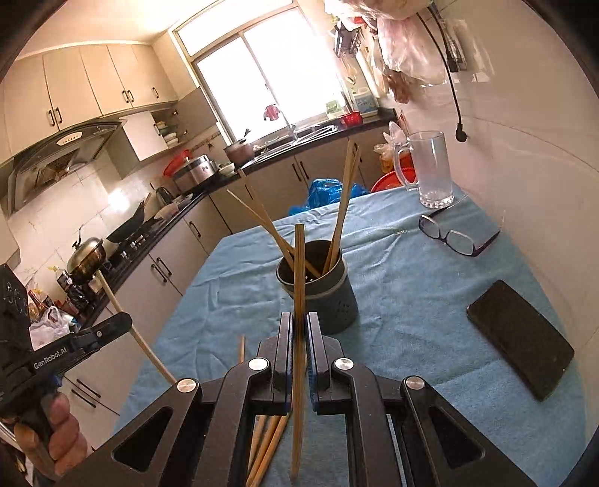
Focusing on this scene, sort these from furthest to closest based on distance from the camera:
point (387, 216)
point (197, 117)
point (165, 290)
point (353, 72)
point (197, 117) → point (353, 72) → point (165, 290) → point (387, 216)

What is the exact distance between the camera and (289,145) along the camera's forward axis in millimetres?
1581

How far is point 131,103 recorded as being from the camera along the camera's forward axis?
108.0cm

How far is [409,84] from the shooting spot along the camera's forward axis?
0.658 m

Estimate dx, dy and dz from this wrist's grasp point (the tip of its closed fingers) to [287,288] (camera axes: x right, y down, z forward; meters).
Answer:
(-0.010, -0.004, 0.128)

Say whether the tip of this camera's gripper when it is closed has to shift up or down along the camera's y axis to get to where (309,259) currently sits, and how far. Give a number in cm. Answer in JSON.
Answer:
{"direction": "up", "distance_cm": 3.6}

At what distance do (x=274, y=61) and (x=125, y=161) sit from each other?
147.1 cm

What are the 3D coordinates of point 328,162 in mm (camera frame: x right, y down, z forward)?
(212, -613, 1357)

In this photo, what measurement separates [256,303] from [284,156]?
4.026 ft

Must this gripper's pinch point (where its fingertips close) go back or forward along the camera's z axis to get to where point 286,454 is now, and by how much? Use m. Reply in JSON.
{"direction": "forward", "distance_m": 0.048}

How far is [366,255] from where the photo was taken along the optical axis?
385 millimetres

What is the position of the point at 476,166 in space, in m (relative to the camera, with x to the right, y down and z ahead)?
(0.520, -0.265, 0.470)

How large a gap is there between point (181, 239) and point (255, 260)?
0.979 metres

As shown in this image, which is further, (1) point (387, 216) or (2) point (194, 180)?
(2) point (194, 180)

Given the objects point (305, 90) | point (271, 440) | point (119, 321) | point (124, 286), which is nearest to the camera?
point (119, 321)

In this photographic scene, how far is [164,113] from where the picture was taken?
1619mm

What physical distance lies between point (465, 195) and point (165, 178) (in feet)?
7.330

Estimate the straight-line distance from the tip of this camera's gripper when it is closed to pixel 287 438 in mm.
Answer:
171

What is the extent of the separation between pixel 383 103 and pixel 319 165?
67.4 centimetres

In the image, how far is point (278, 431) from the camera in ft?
0.653

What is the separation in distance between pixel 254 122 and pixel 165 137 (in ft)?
2.716

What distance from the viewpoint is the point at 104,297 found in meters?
0.749

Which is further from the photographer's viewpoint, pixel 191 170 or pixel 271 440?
pixel 191 170

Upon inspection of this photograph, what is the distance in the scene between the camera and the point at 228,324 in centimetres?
38.5

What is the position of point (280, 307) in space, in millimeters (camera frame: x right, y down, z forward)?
(-25, 79, 371)

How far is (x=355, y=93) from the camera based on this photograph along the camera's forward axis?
1.361m

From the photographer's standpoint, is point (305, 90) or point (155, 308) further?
point (305, 90)
